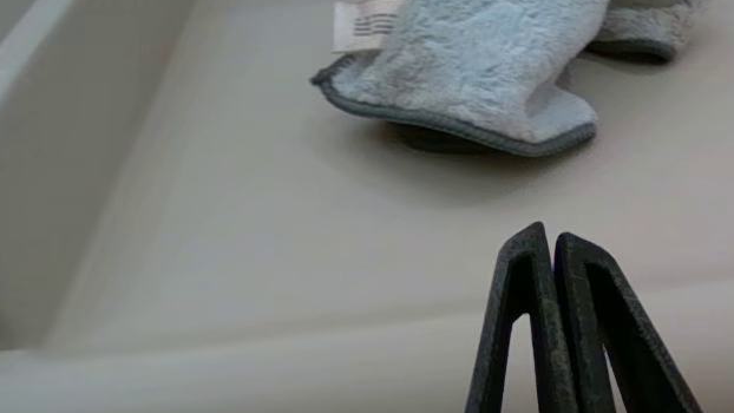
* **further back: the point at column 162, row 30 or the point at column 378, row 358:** point at column 162, row 30
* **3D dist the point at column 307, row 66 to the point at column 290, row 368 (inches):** 7.0
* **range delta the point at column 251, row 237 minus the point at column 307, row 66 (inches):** -3.6
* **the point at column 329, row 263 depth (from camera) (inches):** 9.8
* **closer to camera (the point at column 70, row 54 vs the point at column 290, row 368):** point at column 290, row 368
